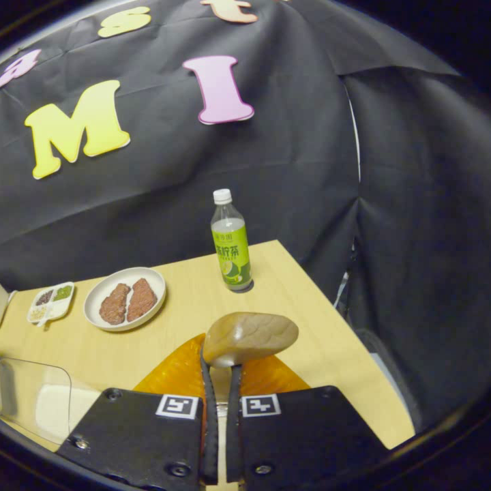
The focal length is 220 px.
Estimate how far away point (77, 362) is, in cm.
31.1
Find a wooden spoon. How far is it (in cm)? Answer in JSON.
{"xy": [249, 337], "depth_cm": 8.1}
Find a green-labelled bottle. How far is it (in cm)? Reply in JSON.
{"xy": [231, 242], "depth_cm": 36.9}
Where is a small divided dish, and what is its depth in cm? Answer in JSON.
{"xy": [52, 303], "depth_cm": 46.9}
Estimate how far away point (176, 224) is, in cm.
68.9
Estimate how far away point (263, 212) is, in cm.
69.3
